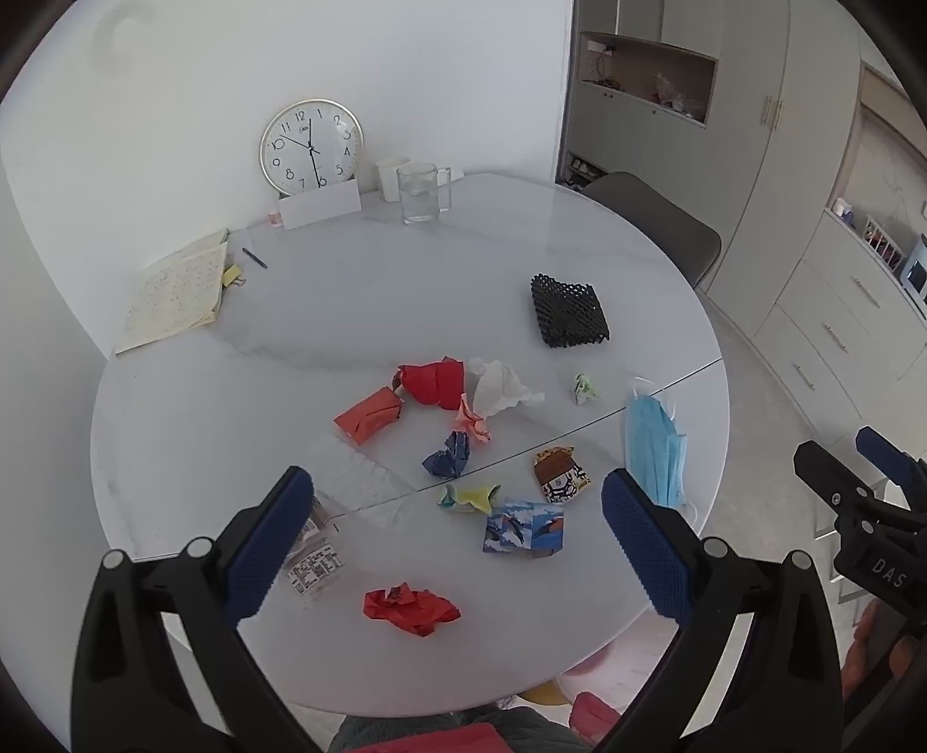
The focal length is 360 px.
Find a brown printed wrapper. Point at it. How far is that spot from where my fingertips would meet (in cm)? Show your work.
Where the fingertips would meet: at (453, 472), depth ≈ 13.1 cm
Brown printed wrapper: at (561, 474), depth ≈ 34.8 cm
Forward = object depth − fingertip depth = 34.8 − 13.1 = 21.7 cm
Right of the fingertips ≈ 11.2 cm
Down from the fingertips ≈ 6.3 cm
Total distance = √(forward² + right² + down²) = √(21.7² + 11.2² + 6.3²) = 25.2 cm
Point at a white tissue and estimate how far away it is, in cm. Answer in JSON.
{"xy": [499, 386], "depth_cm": 41.5}
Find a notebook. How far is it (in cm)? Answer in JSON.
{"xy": [174, 290], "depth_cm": 56.4}
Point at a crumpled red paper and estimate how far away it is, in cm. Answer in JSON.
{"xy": [412, 610], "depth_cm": 24.3}
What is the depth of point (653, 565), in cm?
7.2
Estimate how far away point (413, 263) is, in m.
0.607
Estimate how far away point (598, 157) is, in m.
2.029
